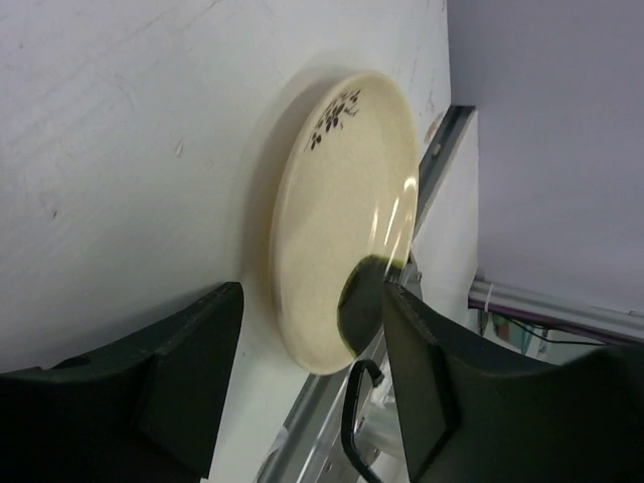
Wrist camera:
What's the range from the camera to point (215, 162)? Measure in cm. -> ~12.8 centimeters.
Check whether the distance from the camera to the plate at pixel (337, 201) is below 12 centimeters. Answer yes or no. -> No.
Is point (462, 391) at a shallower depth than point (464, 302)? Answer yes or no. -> Yes.
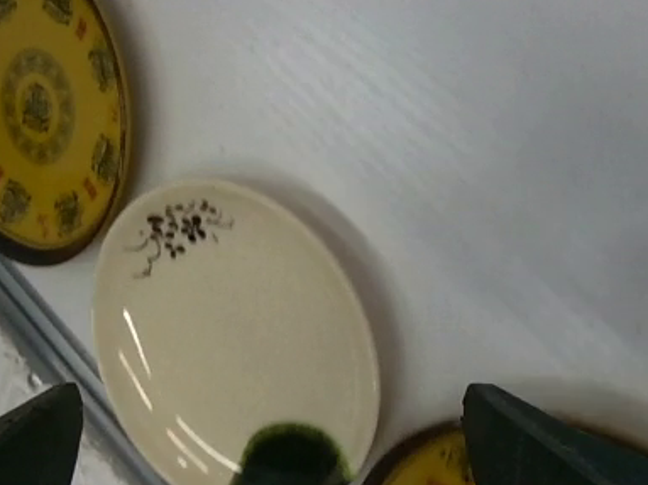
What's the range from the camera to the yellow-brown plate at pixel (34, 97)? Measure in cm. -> ~32.0 centimeters.
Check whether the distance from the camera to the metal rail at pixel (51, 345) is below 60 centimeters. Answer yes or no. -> Yes.
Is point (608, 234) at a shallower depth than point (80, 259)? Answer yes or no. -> Yes.
